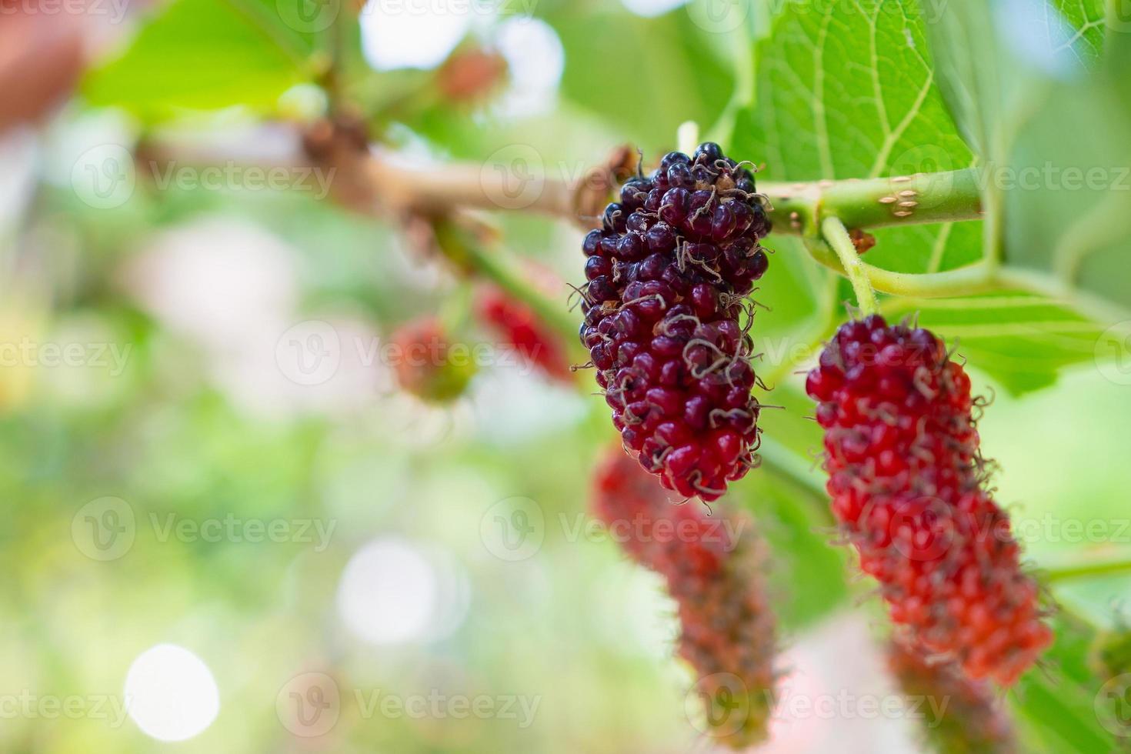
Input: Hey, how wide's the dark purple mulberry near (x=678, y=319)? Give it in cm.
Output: 1.2 cm
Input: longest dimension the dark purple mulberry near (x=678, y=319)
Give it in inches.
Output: 1.0 in
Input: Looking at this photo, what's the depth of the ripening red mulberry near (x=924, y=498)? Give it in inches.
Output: 3.5 in
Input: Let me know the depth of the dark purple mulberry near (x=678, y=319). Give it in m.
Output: 0.093 m
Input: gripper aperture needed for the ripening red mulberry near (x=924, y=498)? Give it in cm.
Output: 1.1 cm
